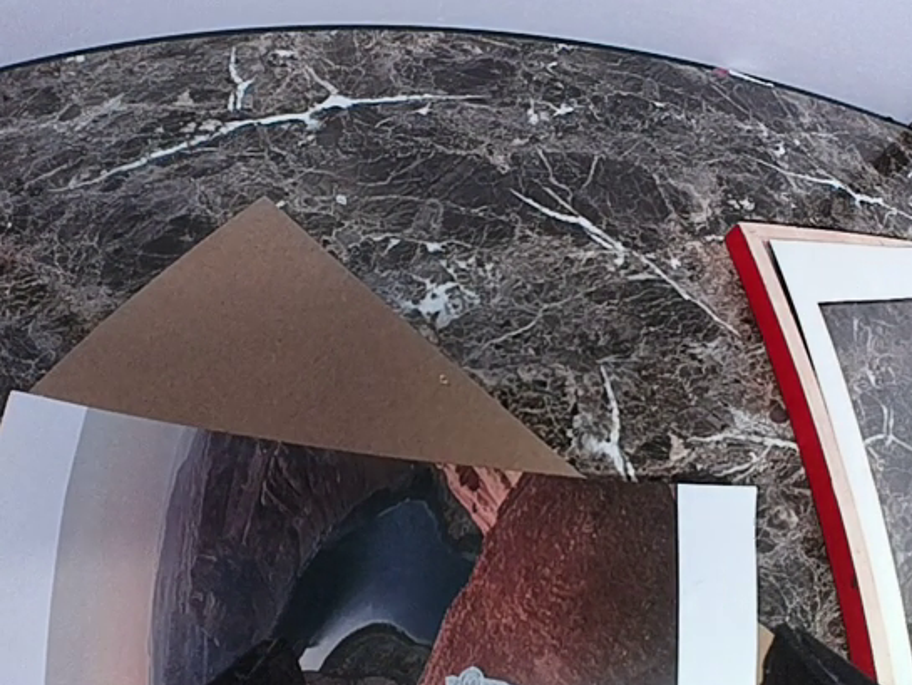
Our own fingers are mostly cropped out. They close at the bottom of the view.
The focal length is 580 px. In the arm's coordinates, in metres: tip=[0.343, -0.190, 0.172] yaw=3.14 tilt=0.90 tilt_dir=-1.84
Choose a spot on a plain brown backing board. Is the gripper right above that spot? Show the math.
Plain brown backing board: pixel (255, 339)
Going straight down, the gripper lands at: (420, 643)
Gap right in the image ≈ -0.088 m
Gap up in the image ≈ 0.134 m
Image right, in the arm's axes = (cos(yaw), sin(yaw)) = (cos(3.14), sin(3.14)) = (-1.000, 0.002)
Image up, in the arm's axes = (-sin(yaw), cos(yaw)) = (-0.002, -1.000)
Move = gap right * image right + gap up * image up = -0.088 * (-1.000, 0.002) + 0.134 * (-0.002, -1.000) = (0.088, -0.134) m
New position = tip + move = (0.343, -0.190) + (0.088, -0.134) = (0.431, -0.324) m
Distance to move = sqrt(0.088^2 + (-0.134)^2) = 0.160 m
Lined up (within 0.02 m)? 0.160 >= 0.02, so no
